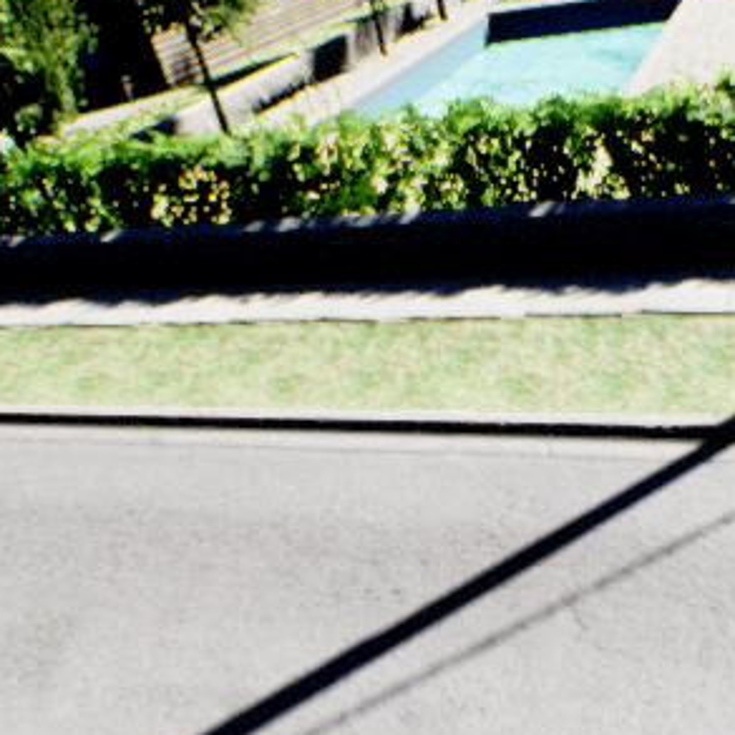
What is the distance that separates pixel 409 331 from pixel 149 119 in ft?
62.0

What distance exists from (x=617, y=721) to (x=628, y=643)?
24.2 inches

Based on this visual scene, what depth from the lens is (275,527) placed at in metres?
7.14

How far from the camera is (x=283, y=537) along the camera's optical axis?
698 cm

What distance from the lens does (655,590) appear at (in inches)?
205

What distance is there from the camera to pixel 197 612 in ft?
21.1

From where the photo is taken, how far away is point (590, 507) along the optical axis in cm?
618

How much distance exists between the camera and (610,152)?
9879 millimetres

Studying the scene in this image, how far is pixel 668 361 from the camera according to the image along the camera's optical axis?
756 centimetres

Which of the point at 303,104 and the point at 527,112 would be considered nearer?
the point at 527,112

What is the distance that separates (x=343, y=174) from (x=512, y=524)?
22.2 feet

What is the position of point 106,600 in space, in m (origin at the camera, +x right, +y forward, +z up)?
(-2.03, 6.90, -1.93)

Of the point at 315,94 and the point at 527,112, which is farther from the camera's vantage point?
the point at 315,94

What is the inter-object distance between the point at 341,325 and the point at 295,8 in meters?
29.2

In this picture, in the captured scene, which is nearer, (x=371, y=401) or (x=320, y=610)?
(x=320, y=610)

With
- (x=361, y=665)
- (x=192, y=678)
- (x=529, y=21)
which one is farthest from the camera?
(x=529, y=21)

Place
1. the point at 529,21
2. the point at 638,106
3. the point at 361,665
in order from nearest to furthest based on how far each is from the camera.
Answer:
the point at 361,665 < the point at 638,106 < the point at 529,21

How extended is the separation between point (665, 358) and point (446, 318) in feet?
9.42

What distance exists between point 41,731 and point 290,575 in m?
1.94

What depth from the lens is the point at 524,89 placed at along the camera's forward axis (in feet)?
105

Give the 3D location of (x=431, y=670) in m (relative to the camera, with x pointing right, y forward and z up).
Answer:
(0.43, 5.19, -2.03)

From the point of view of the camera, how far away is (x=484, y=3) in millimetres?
34108

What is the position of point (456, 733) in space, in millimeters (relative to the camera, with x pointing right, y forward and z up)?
(543, 4690, -2256)
